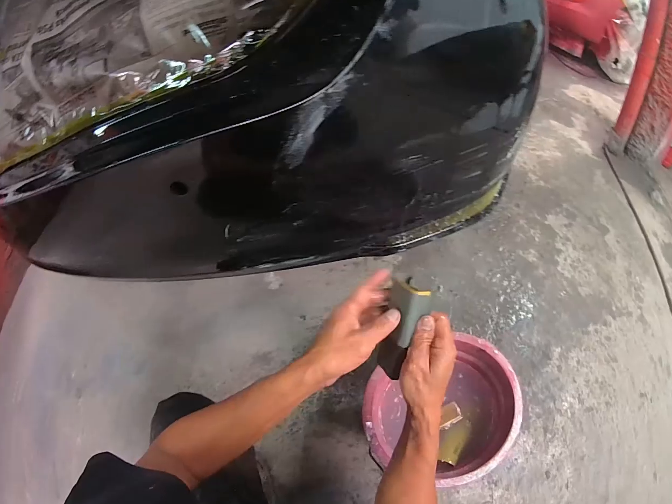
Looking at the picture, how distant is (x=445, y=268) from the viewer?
2.936 feet

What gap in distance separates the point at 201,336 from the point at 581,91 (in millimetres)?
2382

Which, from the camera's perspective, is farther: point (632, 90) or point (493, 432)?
point (632, 90)

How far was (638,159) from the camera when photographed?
3.200 ft

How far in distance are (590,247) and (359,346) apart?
0.985m

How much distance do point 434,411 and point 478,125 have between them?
33.4 centimetres

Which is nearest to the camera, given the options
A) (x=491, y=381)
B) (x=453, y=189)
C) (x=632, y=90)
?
(x=453, y=189)

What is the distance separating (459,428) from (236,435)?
1.403ft

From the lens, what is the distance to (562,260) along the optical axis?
2.795 feet

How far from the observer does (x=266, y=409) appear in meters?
0.316

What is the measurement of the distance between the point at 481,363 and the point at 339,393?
348 millimetres

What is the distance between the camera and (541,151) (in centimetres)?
114.0

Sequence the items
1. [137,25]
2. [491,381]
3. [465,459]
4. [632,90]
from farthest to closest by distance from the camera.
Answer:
[632,90] > [491,381] > [465,459] > [137,25]

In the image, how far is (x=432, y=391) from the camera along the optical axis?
338mm

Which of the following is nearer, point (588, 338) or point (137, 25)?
point (137, 25)

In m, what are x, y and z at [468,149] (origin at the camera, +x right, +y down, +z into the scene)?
(0.158, -0.123, 0.361)

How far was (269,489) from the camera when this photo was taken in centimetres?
61.5

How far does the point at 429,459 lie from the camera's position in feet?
1.092

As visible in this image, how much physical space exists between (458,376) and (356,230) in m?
0.372

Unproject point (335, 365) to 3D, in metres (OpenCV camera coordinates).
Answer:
(-0.001, 0.117, 0.327)

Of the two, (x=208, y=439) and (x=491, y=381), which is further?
(x=491, y=381)

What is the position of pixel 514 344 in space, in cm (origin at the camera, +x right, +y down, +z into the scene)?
(45.5, 23.4, 72.9)

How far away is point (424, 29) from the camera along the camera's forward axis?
23.8 cm
